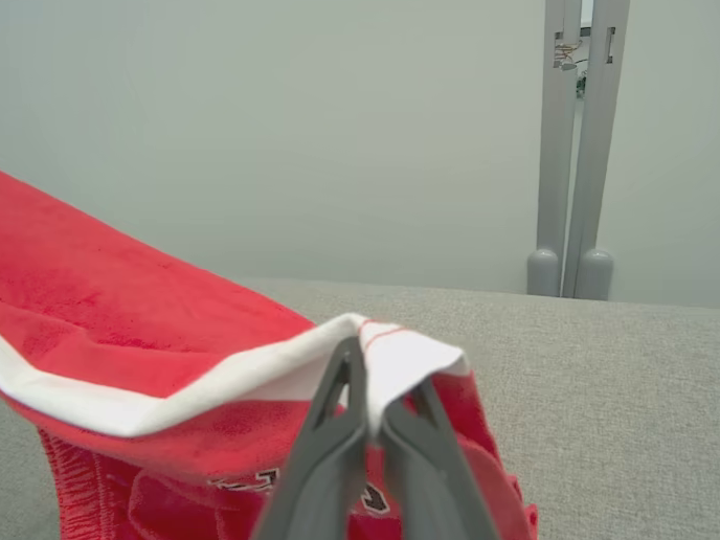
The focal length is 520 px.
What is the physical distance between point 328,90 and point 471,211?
0.244 metres

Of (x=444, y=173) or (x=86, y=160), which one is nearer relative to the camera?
(x=444, y=173)

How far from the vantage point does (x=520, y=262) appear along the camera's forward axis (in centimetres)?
71.9

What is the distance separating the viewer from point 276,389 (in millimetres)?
131

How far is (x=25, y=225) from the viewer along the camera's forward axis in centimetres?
20.8

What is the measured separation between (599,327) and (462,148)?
0.338 meters

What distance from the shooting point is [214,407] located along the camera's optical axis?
135 mm

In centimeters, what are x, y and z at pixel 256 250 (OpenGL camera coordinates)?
(-17.1, 3.1, -86.3)

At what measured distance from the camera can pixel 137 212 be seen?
35.55 inches

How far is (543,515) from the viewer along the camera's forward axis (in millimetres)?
259

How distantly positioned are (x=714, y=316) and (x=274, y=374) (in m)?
0.387

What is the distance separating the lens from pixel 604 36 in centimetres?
54.9

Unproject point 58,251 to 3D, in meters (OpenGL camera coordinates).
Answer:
(-0.121, 0.007, -0.206)

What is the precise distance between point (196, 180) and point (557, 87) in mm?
534

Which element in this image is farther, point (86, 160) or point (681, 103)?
point (86, 160)

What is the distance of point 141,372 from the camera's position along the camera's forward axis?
0.159 meters

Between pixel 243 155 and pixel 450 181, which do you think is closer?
pixel 450 181

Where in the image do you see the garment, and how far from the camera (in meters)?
(106, 321), 0.187 meters
